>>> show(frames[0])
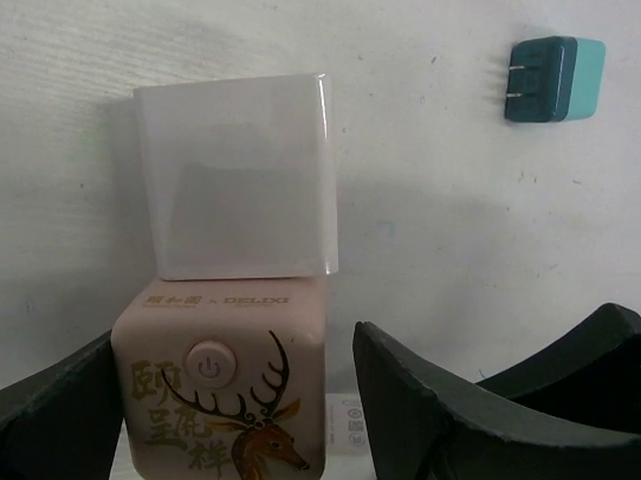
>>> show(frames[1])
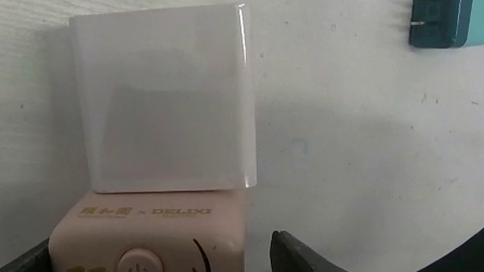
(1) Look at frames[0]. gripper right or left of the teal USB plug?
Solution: left
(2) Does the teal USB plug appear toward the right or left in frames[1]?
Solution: right
